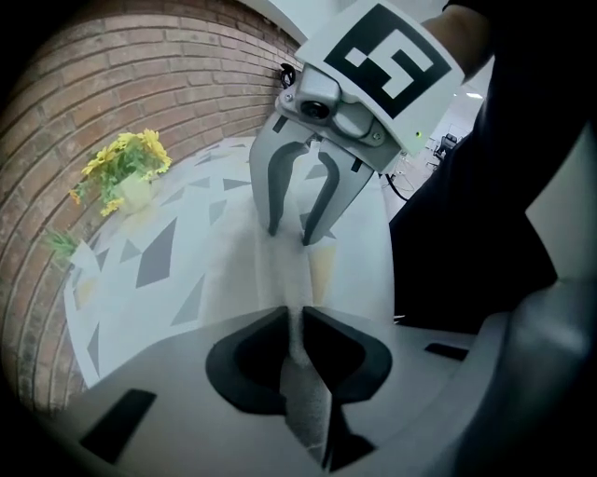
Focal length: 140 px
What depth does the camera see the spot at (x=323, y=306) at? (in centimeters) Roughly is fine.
12 cm from the camera.
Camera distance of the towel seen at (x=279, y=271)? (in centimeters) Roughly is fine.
About 14 cm from the camera.
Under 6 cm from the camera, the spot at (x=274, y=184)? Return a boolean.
false
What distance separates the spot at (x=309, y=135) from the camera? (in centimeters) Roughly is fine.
Approximately 9 cm.
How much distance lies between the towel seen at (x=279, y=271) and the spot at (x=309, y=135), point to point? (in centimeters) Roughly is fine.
approx 13 cm
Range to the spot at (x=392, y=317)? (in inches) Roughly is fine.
Depth: 5 in.
